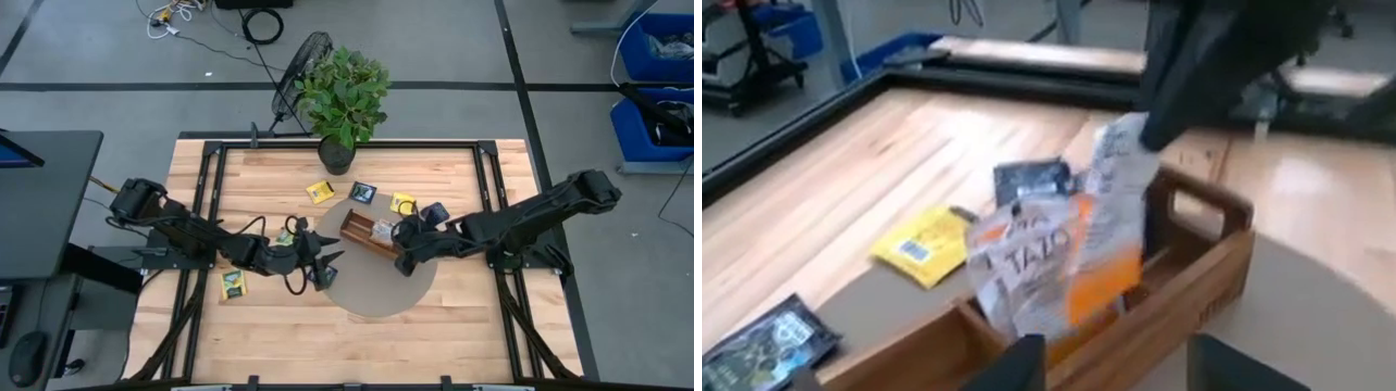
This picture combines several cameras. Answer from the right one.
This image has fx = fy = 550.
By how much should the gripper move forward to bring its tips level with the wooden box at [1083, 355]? about 12.2 centimeters
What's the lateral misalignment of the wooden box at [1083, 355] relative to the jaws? left by 0.5 centimeters
